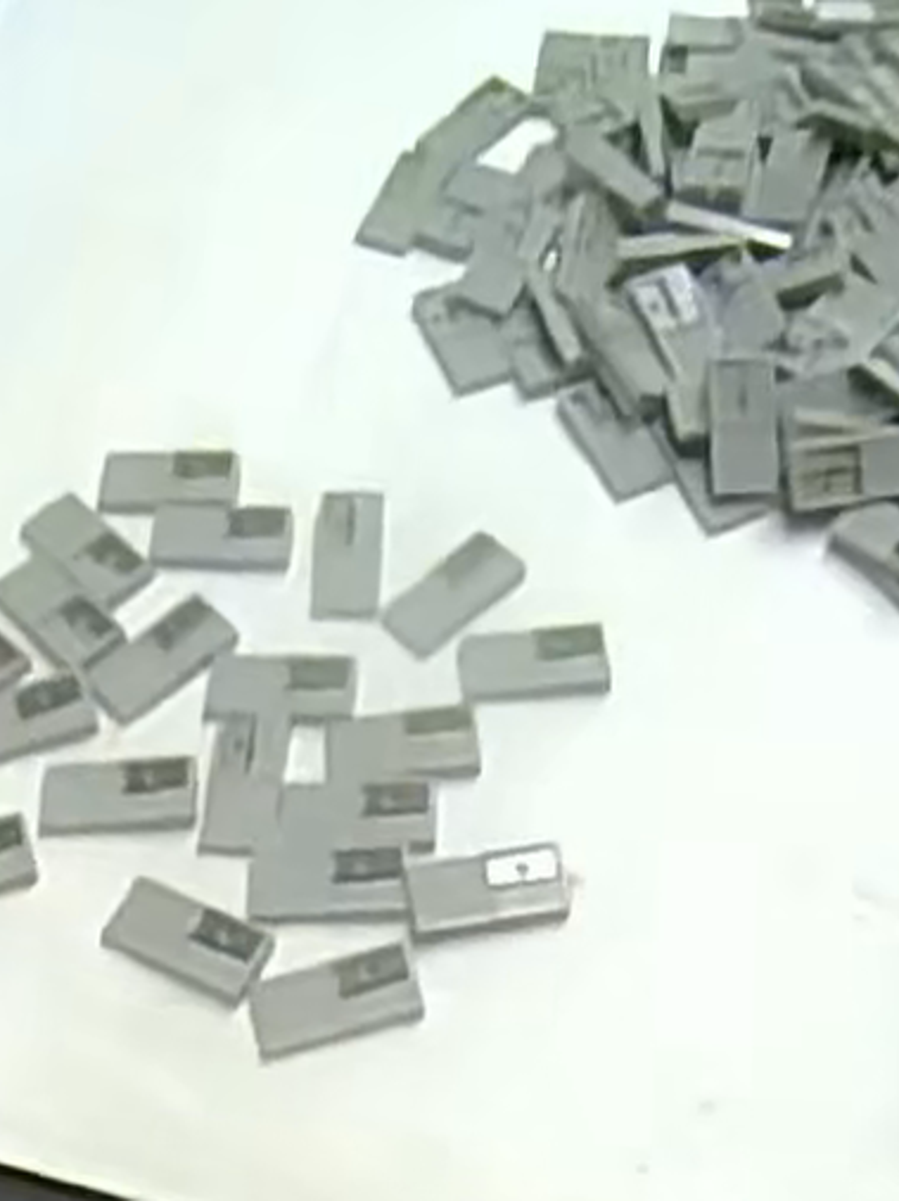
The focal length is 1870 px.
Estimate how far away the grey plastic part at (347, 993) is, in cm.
31.6
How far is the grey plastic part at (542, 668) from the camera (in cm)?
35.7
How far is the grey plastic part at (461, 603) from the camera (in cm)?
36.7
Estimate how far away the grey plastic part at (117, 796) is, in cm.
34.1
